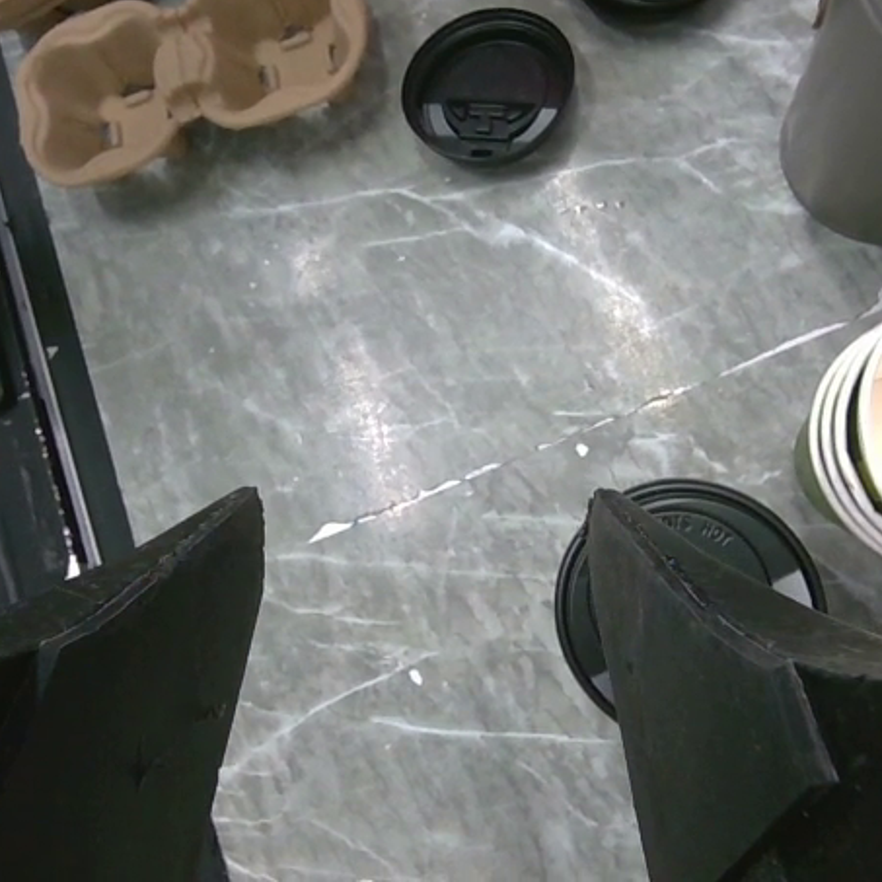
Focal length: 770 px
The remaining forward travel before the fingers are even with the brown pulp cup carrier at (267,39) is 38 cm.
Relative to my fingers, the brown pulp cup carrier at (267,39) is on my left.
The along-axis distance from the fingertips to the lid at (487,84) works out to 32 cm.
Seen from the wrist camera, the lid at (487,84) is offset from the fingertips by 2 cm right.
